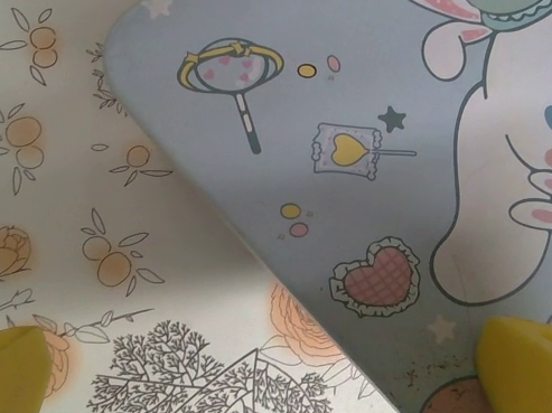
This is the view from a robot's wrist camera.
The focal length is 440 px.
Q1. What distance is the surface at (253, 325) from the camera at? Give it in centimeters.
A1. Approximately 16.3 centimeters.

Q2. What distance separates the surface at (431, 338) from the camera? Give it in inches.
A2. Approximately 3.9 inches.

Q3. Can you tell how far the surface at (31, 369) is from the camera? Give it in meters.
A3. Approximately 0.088 meters.

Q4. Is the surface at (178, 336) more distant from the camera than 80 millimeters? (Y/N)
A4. Y.

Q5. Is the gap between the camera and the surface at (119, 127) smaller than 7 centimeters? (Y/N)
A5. N.

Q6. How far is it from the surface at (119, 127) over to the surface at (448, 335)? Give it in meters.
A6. Approximately 0.129 meters.

